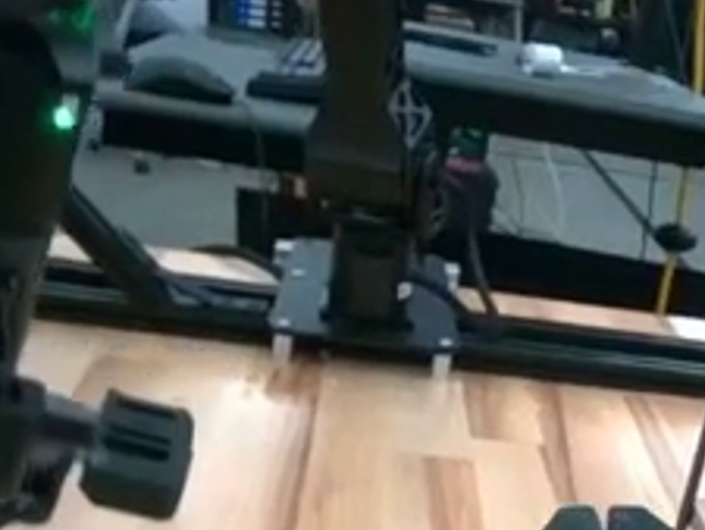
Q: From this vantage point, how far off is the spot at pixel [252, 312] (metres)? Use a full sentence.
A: The distance between the lens and the spot at pixel [252, 312] is 0.700 metres.
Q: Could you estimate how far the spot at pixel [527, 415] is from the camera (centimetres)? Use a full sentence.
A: From where the picture was taken, the spot at pixel [527, 415] is about 63.8 centimetres away.
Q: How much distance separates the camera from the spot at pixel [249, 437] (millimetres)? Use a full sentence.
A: The spot at pixel [249, 437] has a depth from the camera of 572 millimetres.
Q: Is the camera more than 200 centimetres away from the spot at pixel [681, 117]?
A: no
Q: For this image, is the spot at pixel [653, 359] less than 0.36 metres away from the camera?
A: no
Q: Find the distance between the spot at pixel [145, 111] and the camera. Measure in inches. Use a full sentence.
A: The estimated depth of the spot at pixel [145, 111] from the camera is 46.8 inches.
